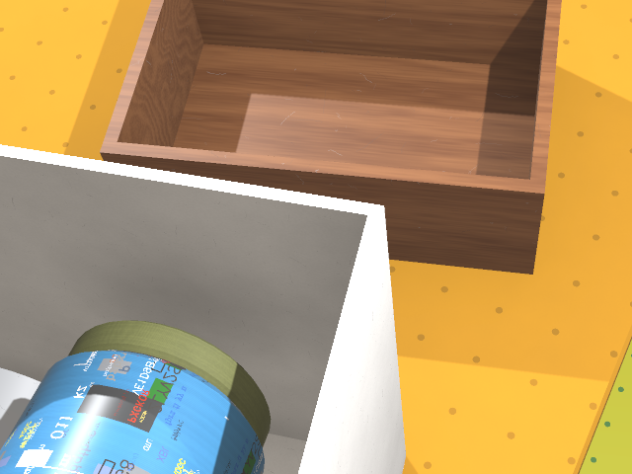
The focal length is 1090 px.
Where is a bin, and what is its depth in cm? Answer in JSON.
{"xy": [358, 111], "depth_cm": 62.2}
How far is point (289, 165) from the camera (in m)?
0.518
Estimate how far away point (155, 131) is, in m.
0.590
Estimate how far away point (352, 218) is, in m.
0.333
